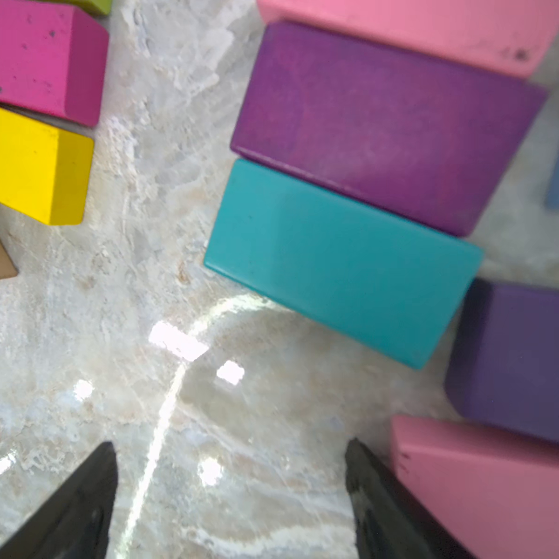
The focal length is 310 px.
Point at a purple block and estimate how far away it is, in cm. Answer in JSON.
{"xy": [391, 125], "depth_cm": 7.0}
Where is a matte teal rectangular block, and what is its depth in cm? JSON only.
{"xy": [359, 269], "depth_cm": 7.6}
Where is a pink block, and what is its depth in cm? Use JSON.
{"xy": [524, 497], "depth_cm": 7.1}
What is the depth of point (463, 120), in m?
0.07
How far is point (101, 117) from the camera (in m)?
0.11
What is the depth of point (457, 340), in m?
0.08
